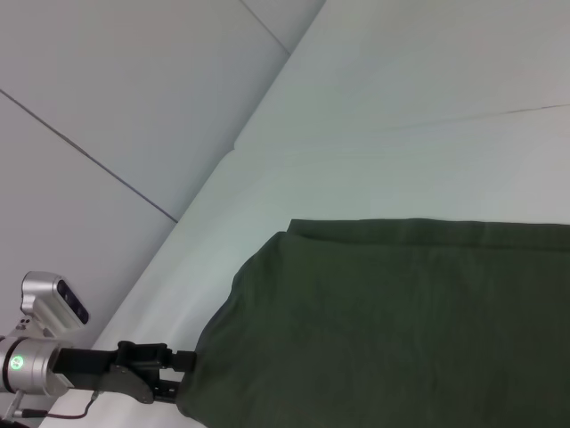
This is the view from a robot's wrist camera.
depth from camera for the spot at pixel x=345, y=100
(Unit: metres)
0.723

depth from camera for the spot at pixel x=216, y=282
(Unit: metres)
0.680

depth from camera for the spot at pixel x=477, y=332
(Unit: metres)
0.364

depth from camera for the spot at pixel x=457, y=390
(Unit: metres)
0.349

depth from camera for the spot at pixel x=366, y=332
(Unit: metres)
0.436

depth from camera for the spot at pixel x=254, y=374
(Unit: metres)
0.505

